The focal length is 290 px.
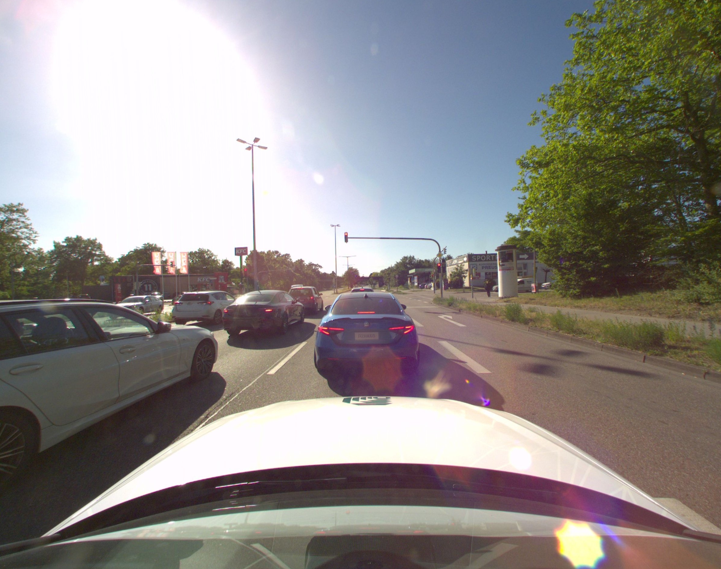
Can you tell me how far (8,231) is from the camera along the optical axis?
21953 mm

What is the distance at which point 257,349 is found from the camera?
725 centimetres

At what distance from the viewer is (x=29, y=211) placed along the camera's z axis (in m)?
22.5

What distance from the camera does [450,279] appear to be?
59.3 m

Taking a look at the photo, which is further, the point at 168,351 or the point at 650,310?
the point at 650,310

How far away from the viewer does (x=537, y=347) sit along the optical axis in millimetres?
7107

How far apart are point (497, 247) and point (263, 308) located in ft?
64.5

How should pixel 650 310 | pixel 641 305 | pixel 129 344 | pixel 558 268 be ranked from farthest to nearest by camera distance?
pixel 558 268 → pixel 641 305 → pixel 650 310 → pixel 129 344

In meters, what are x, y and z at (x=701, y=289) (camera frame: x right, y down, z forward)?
(10.87, 0.15, 9.27)

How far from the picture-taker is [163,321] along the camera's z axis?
3905 mm

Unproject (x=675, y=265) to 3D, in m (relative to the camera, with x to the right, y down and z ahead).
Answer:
(11.72, -0.70, 10.83)

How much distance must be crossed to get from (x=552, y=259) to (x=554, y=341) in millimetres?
10247

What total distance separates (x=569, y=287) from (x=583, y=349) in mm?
11014

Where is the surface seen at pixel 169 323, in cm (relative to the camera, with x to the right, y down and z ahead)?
(-253, 52, 390)

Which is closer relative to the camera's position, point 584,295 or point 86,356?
point 86,356

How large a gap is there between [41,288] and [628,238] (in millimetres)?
116426

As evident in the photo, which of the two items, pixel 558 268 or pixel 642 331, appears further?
pixel 558 268

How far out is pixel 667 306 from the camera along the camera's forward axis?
9324 mm

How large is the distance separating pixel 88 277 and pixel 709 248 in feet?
352

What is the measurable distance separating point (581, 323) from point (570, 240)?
714cm

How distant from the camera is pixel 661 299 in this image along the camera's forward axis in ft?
35.9

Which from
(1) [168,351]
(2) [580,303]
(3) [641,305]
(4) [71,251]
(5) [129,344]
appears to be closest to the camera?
(5) [129,344]

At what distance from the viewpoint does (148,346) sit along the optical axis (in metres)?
3.71
